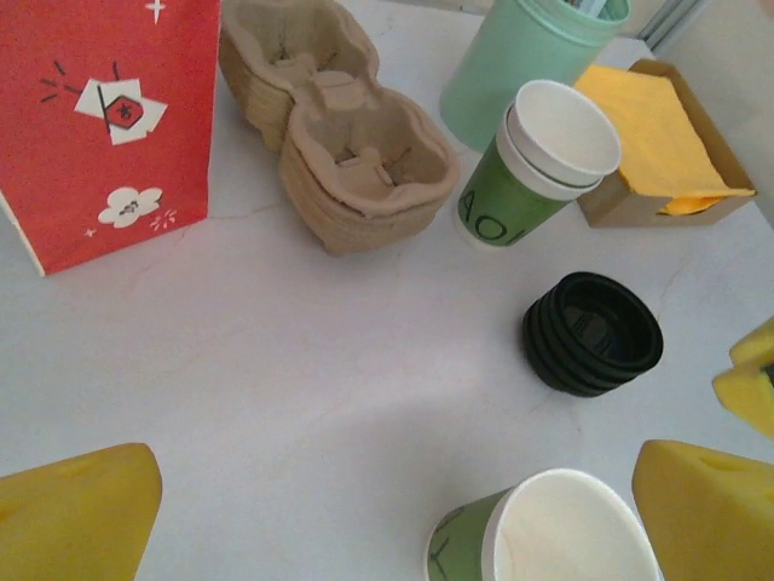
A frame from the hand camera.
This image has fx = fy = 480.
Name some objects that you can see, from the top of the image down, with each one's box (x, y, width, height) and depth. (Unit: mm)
1. red paper bag: [0, 0, 219, 274], 213 mm
2. mint green canister: [440, 0, 190, 153], 393 mm
3. cardboard cup carrier: [220, 0, 240, 254], 356 mm
4. brown cardboard box: [578, 59, 177, 169], 467 mm
5. yellow napkin: [576, 65, 179, 150], 532 mm
6. green paper cup: [456, 104, 145, 145], 360 mm
7. green paper cup: [426, 468, 233, 113], 262 mm

